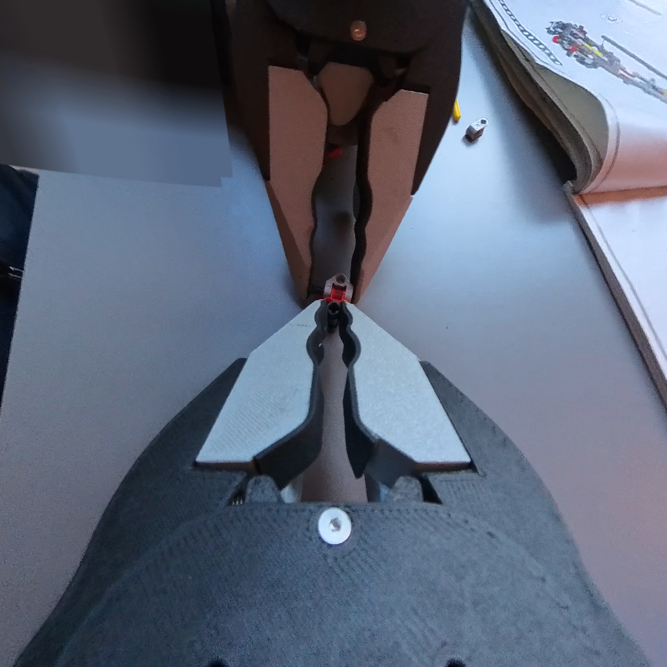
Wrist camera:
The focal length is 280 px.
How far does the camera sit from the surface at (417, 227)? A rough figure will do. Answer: 19 cm
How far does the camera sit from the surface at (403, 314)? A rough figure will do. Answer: 17 cm
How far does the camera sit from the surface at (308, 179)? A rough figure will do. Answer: 13 cm
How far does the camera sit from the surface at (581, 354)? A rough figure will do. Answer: 17 cm
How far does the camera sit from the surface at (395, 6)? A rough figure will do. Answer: 11 cm
